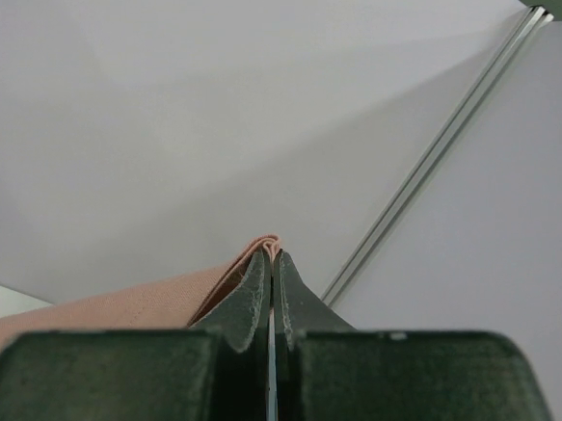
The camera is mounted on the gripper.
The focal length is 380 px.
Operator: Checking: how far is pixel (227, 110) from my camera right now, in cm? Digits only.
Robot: 65.6
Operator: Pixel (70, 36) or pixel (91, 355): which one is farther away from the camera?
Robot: pixel (70, 36)
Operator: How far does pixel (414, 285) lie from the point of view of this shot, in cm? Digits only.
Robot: 62.6
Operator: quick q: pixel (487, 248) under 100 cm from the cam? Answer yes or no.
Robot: yes
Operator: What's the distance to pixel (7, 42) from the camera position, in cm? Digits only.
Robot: 59.5
